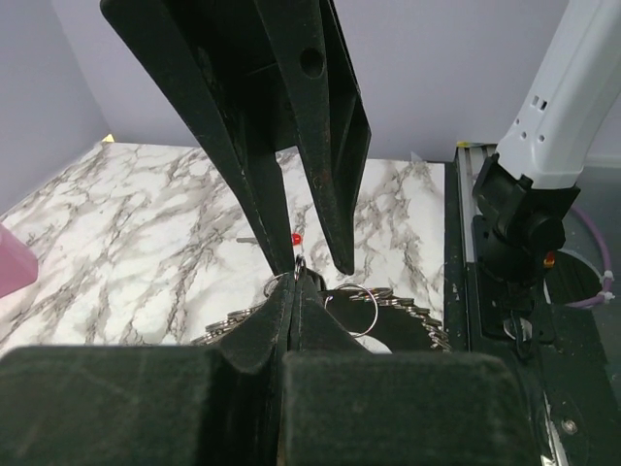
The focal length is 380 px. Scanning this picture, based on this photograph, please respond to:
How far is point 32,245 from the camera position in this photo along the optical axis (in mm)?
568

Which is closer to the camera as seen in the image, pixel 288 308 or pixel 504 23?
pixel 288 308

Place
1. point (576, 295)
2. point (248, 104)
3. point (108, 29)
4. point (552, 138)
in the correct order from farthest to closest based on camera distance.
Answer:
point (108, 29)
point (576, 295)
point (552, 138)
point (248, 104)

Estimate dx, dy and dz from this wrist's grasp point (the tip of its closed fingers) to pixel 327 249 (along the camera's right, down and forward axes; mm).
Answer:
(26, -2, 367)

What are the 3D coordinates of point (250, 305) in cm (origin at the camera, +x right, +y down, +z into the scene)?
(-7.4, 8.1, 45.4)

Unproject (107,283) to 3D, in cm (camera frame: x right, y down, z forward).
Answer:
(-27.1, 6.1, 49.6)

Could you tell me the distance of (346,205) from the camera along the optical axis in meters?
0.160

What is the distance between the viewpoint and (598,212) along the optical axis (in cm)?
52.8

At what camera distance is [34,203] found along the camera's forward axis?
2.140 ft

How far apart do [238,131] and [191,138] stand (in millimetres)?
722

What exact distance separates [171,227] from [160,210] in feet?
0.184

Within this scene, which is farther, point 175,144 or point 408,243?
point 175,144

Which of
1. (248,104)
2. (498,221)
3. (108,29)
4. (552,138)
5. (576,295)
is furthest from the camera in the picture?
(108,29)

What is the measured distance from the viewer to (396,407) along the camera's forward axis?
0.100 feet

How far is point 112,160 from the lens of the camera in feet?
2.448

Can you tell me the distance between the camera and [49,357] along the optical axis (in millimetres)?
33

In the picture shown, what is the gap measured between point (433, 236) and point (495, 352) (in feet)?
0.596

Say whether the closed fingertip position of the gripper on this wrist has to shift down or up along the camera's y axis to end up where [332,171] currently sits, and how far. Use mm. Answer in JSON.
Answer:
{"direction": "up", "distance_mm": 44}

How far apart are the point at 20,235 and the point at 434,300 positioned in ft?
2.031

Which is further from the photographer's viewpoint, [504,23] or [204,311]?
[504,23]

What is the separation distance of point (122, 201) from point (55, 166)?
8.52 inches

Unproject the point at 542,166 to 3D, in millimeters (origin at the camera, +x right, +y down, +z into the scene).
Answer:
(201, -62, 330)

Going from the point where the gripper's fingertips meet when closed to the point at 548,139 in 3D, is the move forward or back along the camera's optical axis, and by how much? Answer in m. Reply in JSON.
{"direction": "forward", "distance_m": 0.169}

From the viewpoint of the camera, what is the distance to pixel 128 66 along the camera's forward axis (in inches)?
28.81

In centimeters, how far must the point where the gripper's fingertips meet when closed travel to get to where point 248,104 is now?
8.1

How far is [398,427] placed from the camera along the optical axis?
2.9cm
